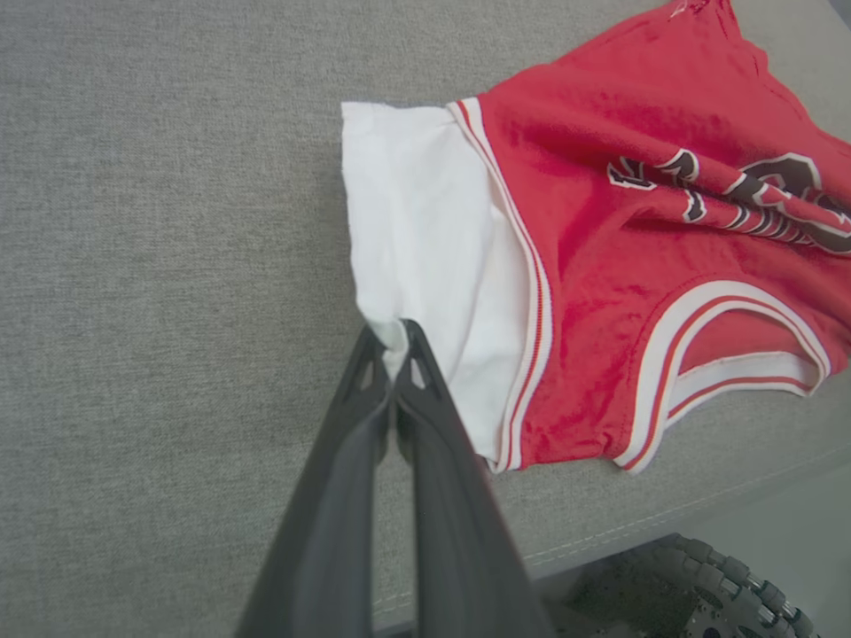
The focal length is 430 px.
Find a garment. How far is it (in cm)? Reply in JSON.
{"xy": [646, 251], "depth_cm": 22.2}
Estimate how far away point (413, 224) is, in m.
0.144
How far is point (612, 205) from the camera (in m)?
0.214
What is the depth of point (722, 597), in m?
0.402
